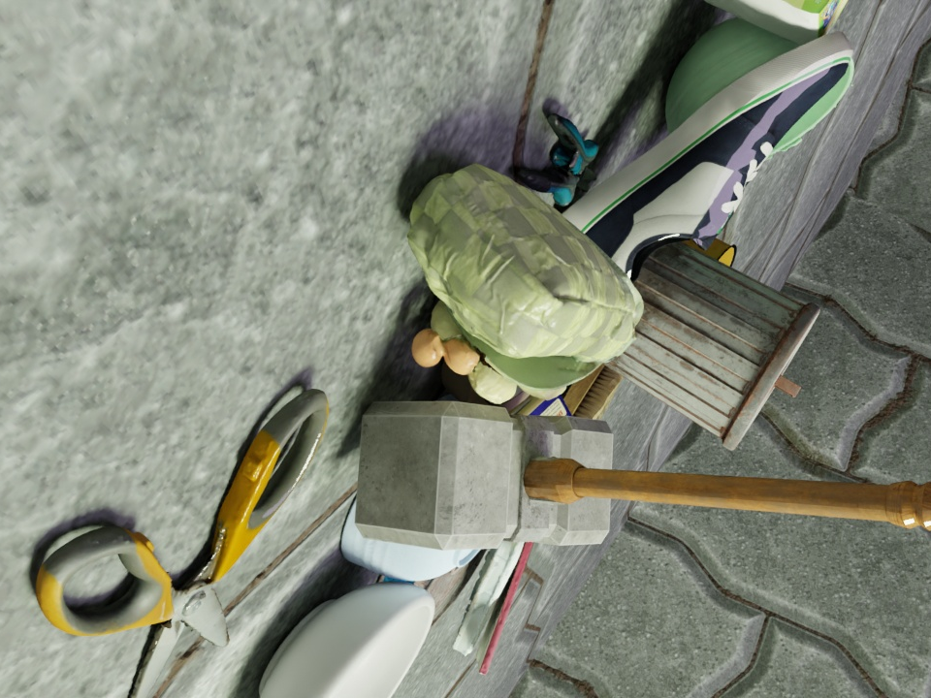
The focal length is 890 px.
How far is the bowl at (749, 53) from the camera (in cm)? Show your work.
Edges: (680, 62), (817, 124)
True size ≈ 12.1 cm
Apparent size = √((817 − 680)² + (124 − 62)²) = 150 px
Distance from the camera = focal length × true size ÷ apparent size = 890 × 12.1 ÷ 150 = 71.8 cm
